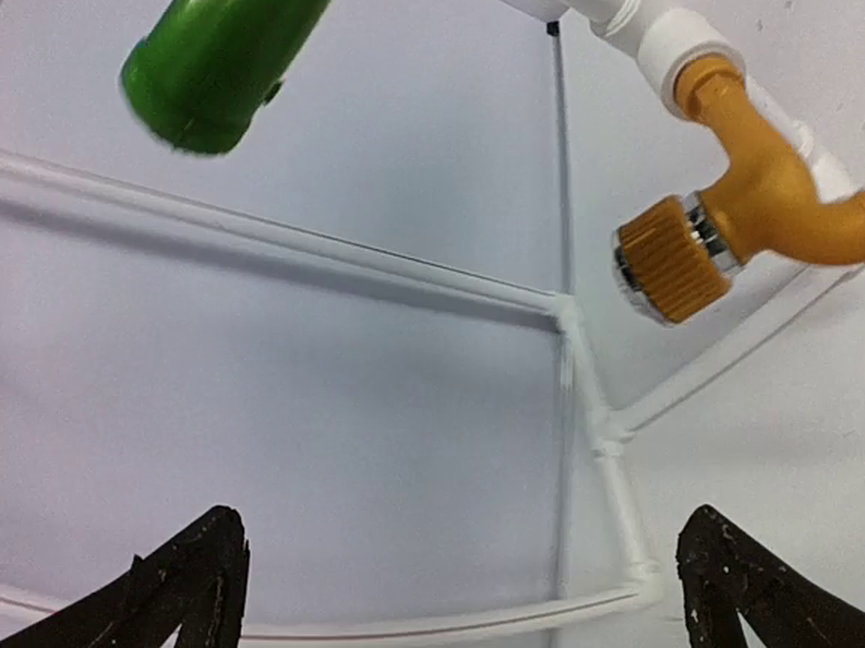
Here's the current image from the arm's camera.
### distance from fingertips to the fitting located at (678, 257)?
9.9 cm

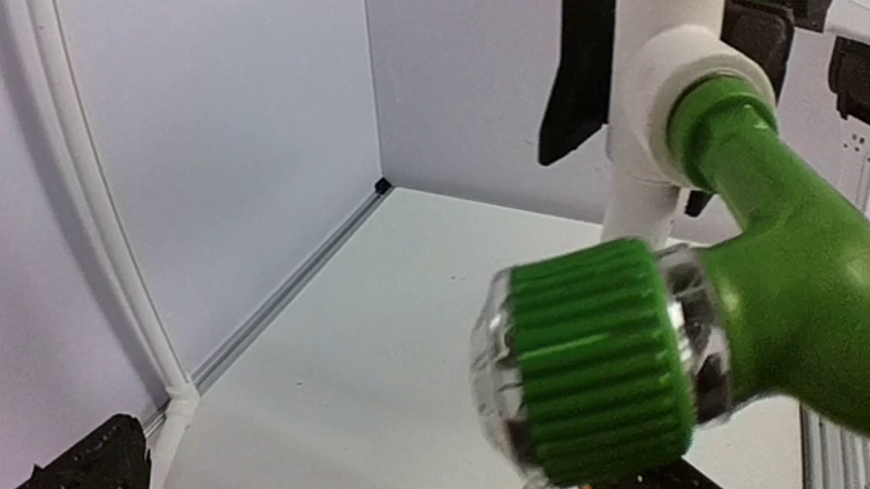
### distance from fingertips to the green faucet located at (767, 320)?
7.7 cm

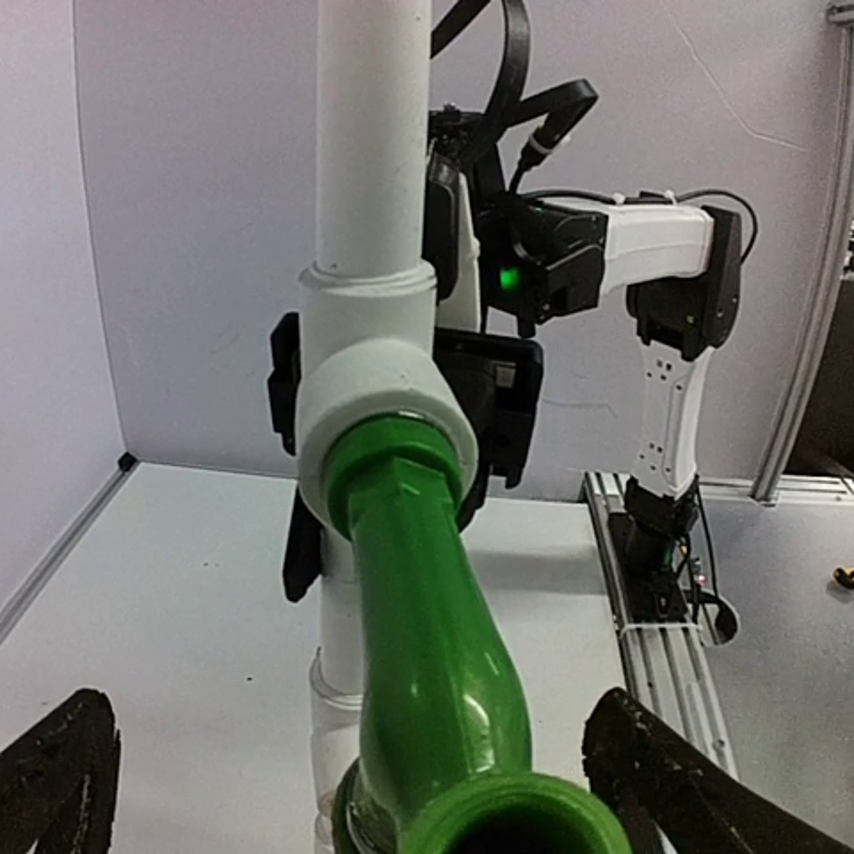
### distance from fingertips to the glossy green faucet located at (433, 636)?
3.2 cm

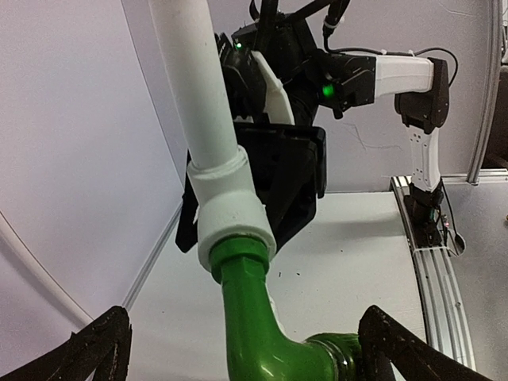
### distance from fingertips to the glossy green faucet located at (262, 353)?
1.6 cm

